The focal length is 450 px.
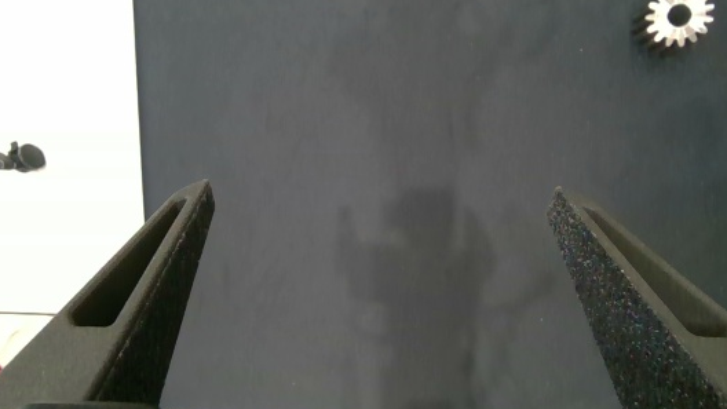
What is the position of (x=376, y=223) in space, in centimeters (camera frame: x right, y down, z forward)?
(1.1, 1.7, 38.3)

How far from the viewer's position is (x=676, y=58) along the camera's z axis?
344 millimetres

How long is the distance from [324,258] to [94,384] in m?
0.328

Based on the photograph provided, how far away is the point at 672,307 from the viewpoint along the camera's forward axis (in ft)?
0.296

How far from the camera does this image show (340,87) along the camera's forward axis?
0.381 meters

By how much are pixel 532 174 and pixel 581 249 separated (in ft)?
0.875

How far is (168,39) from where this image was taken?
39.9 centimetres

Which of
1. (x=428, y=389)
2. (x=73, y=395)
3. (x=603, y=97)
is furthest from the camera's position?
(x=428, y=389)

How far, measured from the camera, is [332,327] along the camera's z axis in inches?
15.48

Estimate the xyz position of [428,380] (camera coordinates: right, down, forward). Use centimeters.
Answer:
(5.6, 15.2, 38.4)

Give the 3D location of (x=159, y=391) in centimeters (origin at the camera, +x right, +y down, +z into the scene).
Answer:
(-4.1, 3.7, 8.6)

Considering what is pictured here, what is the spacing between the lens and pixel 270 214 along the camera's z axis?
395 millimetres

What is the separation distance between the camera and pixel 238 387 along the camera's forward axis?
16.06 inches

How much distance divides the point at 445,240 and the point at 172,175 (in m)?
0.253

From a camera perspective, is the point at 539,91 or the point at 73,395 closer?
the point at 73,395

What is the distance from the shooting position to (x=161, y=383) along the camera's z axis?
88 mm

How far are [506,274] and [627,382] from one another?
286 millimetres

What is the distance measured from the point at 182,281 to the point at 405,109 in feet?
0.990

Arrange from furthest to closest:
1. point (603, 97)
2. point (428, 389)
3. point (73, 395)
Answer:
point (428, 389) → point (603, 97) → point (73, 395)

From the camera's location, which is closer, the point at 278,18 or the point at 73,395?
the point at 73,395

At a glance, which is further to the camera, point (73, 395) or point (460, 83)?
point (460, 83)

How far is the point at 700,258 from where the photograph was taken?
0.349m

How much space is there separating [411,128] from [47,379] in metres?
0.335
